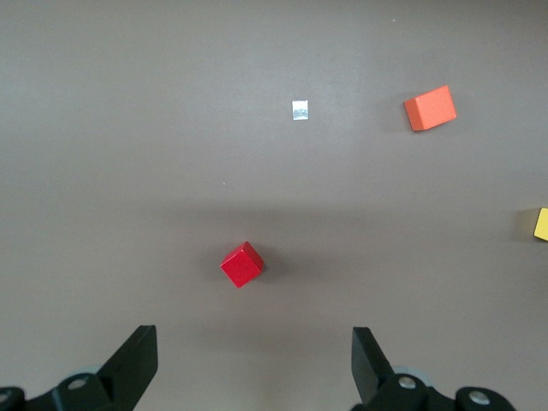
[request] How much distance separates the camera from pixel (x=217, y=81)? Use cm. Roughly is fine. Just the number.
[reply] 51
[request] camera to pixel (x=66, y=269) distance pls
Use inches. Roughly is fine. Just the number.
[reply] 23
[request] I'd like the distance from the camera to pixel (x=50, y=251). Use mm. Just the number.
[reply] 579
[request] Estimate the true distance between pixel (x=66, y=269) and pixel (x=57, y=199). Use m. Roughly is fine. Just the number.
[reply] 0.13
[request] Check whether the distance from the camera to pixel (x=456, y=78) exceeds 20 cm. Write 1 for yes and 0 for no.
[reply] 1
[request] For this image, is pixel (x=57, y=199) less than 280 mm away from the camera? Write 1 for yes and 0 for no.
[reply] 0
